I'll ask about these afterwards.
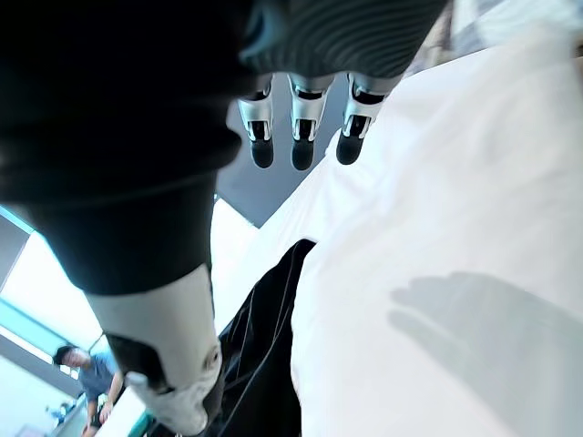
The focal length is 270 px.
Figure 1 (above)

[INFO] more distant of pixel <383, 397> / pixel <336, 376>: Pixel <336, 376>
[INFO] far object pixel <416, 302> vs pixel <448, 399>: Pixel <416, 302>
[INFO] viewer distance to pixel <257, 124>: 14.9 centimetres
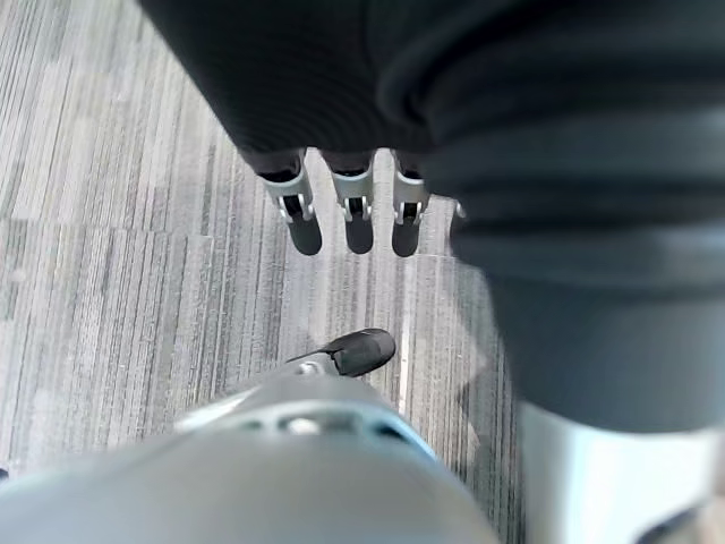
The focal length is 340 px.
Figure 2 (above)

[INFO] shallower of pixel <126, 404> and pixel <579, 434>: Pixel <579, 434>
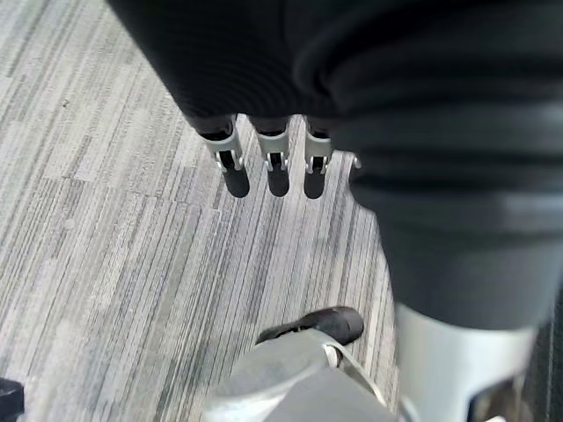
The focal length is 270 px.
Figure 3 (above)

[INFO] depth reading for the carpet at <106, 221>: 50.7 centimetres
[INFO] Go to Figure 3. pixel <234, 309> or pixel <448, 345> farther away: Pixel <234, 309>
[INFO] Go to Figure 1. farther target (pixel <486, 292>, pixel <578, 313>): Pixel <486, 292>
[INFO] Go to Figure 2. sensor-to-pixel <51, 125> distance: 54.1 centimetres
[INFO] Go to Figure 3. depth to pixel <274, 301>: 47.9 centimetres
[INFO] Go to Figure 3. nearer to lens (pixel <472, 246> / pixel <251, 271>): Pixel <472, 246>
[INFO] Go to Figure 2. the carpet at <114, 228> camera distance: 53.4 centimetres
